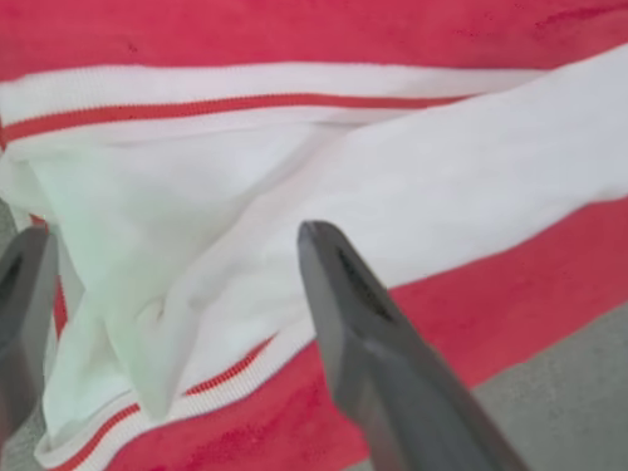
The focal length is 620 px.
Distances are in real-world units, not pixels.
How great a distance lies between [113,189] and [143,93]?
25 mm

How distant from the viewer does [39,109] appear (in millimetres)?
134

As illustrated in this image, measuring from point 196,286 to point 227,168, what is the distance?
0.107ft

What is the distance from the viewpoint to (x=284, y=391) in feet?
0.594

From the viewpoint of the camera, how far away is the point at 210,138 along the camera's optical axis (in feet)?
0.519

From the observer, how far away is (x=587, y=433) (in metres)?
0.240

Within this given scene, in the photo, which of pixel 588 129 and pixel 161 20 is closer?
pixel 161 20

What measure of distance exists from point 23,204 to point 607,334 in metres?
0.195

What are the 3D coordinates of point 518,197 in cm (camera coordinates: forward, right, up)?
(19.5, 5.8, 1.2)

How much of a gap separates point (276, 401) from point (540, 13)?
0.470 feet

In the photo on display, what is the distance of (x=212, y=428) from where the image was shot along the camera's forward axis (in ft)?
0.578

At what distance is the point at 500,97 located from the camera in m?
0.187

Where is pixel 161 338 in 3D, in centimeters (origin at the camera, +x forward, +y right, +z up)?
(14.8, -3.7, -2.5)

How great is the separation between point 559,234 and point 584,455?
81 mm

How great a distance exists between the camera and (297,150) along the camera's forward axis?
0.172 metres

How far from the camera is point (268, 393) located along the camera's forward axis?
179mm

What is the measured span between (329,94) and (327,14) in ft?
0.075

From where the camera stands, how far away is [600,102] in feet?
0.657

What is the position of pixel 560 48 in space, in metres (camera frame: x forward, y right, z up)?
(0.205, 0.077, 0.059)

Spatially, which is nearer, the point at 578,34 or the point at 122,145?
the point at 122,145
